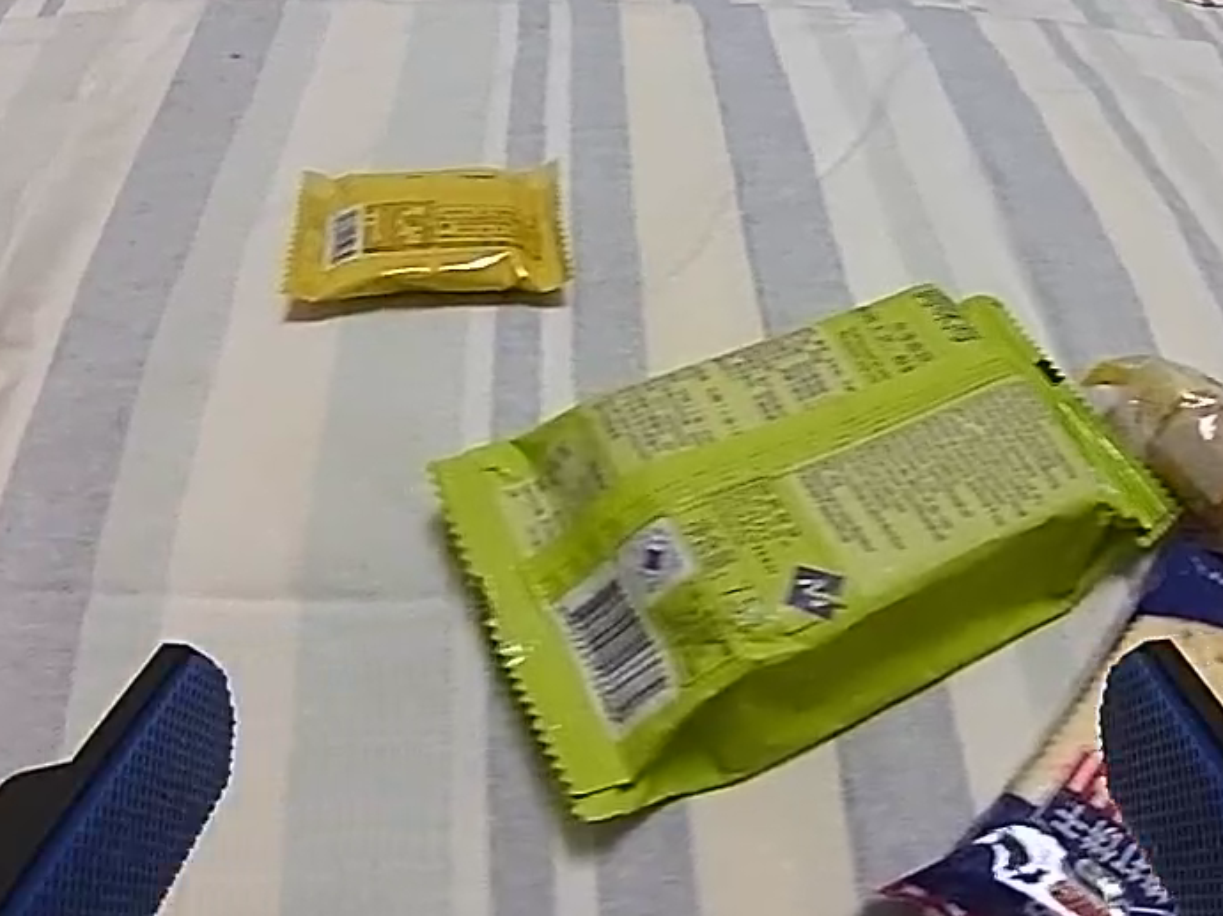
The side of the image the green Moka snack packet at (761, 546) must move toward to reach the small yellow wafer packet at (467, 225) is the left.
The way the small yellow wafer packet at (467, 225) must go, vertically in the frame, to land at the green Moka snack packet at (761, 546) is down.
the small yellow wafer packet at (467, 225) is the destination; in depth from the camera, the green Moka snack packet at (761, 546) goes farther
